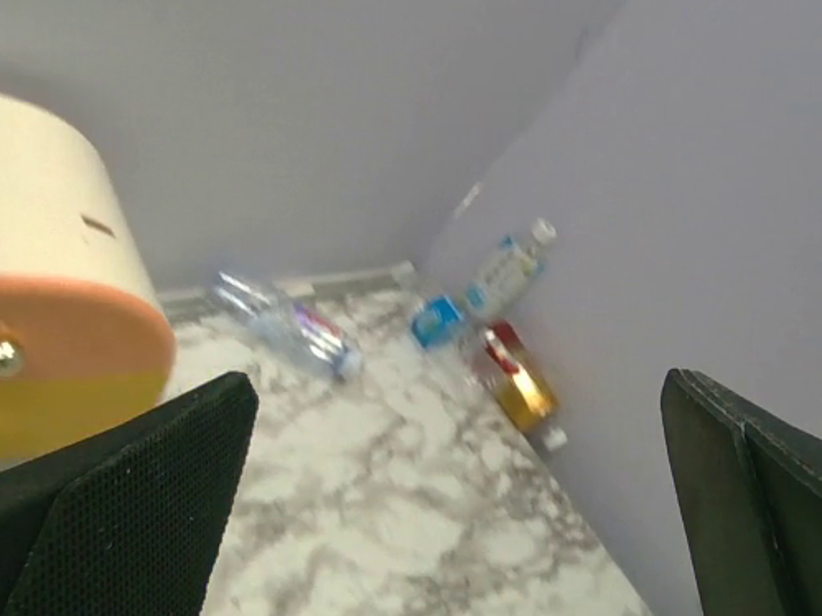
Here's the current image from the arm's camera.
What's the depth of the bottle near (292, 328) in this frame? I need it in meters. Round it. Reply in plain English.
The camera's distance to the bottle near (292, 328) comes out to 0.77 meters.

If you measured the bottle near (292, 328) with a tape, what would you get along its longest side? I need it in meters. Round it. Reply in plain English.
The span of the bottle near (292, 328) along its longest direction is 0.19 meters.

